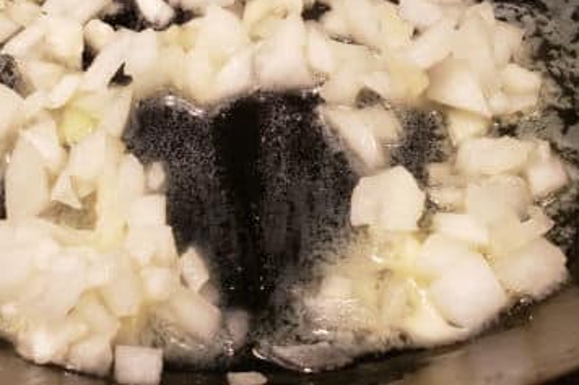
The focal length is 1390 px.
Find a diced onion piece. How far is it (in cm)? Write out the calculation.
Position in the image: (387, 200)
Opposite edges: (350, 207), (425, 197)
Span in pixels = √((425 - 350)² + (207 - 197)²) = 76 px
Real span ≈ 1.6 cm
Depth = focal length × real span / span in pixels = 1390 × 1.6 / 76 = 29.3 cm
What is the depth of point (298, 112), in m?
0.320
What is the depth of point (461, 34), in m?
0.324
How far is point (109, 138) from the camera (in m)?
0.307
